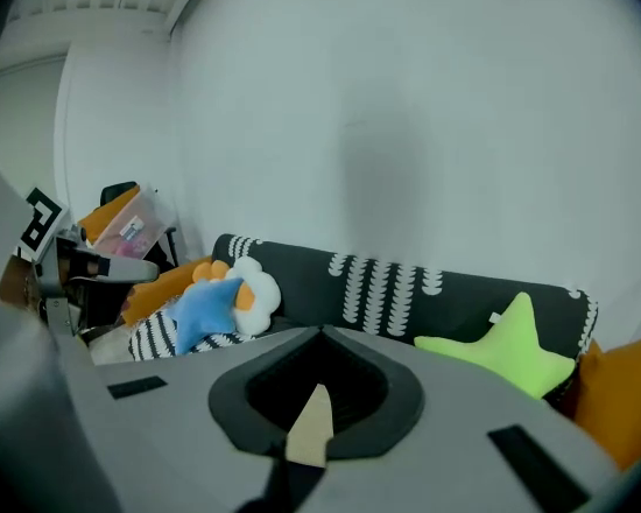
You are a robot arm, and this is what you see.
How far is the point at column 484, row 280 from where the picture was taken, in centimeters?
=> Approx. 32.9 cm
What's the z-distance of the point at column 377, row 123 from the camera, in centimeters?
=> Approx. 35.2 cm
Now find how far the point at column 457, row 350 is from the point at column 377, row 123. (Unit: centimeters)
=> Approx. 54.3 cm
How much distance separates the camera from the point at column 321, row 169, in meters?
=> Approx. 0.486 m
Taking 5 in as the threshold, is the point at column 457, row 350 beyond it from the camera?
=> Yes
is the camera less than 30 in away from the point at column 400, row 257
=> Yes
